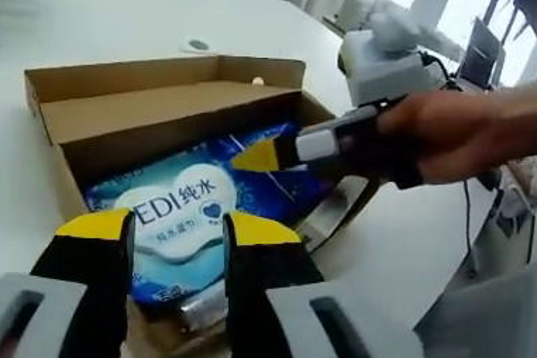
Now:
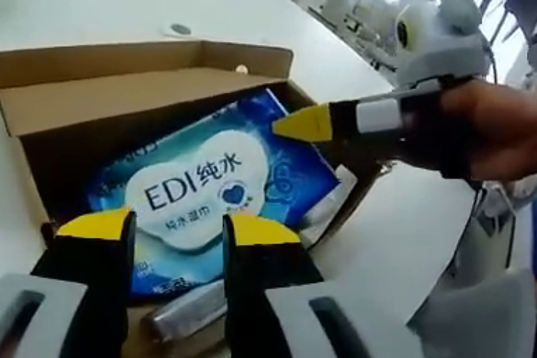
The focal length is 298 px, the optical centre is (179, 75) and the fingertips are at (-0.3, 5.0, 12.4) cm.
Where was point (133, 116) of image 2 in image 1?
[162, 125]
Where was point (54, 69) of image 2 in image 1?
[88, 84]
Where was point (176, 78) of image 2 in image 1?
[197, 91]
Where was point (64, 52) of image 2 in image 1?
[92, 69]
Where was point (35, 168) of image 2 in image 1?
[76, 174]
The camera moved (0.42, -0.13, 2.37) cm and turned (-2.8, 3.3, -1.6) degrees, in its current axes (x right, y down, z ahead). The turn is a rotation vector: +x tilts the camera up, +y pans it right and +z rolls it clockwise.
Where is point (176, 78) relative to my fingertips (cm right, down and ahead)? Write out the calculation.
Same point in image 1: (197, 91)
Lens distortion: small
With the camera's turn undone = (197, 91) rotated by (2.8, -3.3, 1.6) degrees = (180, 77)
Shift in x = 180 - 176 = 4 px, too small to triangulate
Depth by eye ~ 34.3 cm
Right of the camera = (x - centre x) * depth / focal length = (176 - 179) * 34.3 / 298 = -0.3 cm
Down from the camera = (y - centre y) * depth / focal length = (78 - 75) * 34.3 / 298 = 0.3 cm
Offset = (right, down, depth) - fingertips = (-0.3, 0.3, 34.3) - (-0.3, 5.0, 12.4) = (0.0, -4.7, 21.9) cm
Between the fingers? no
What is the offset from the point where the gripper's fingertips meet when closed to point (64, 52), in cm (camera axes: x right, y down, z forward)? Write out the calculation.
Same point in image 1: (92, 69)
Lens distortion: small
With the camera's turn undone = (92, 69) rotated by (2.8, -3.3, 1.6) degrees = (73, 51)
Shift in x = 73 - 64 = 9 px, too small to triangulate
Depth by eye ~ 31.4 cm
Right of the camera ~ -12.9 cm
Down from the camera ~ -2.5 cm
Offset = (right, down, depth) - fingertips = (-12.9, -2.5, 31.4) - (-0.3, 5.0, 12.4) = (-12.6, -7.5, 19.0) cm
Between the fingers? no
